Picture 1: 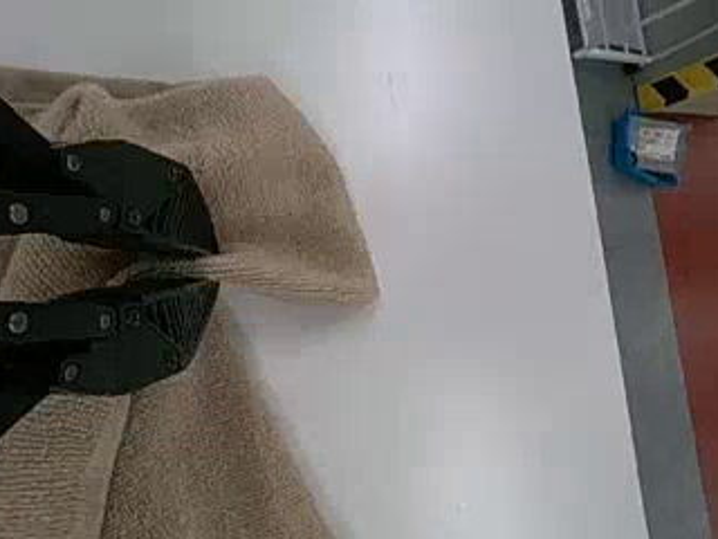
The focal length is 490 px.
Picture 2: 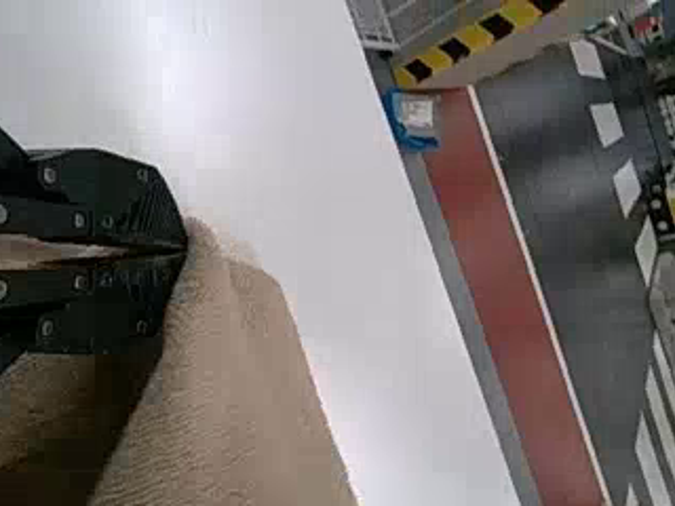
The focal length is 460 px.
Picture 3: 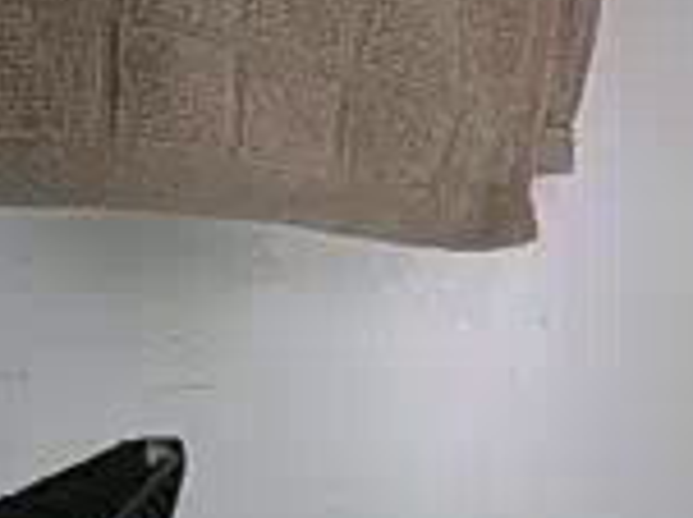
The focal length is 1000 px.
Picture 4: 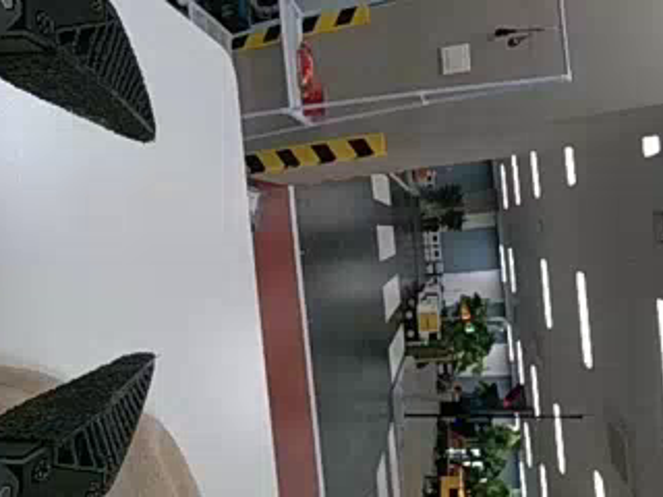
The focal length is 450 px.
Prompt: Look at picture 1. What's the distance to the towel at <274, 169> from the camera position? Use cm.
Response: 23.3

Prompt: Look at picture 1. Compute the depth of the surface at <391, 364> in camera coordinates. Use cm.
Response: 27.4

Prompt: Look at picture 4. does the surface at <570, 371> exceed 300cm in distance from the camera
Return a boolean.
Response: True

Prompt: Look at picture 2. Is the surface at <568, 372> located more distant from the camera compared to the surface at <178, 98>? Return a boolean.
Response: True

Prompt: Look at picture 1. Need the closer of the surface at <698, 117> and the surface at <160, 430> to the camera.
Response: surface at <160, 430>

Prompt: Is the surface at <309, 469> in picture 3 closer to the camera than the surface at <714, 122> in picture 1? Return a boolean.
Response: True

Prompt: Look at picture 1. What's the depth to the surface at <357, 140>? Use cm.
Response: 27.5

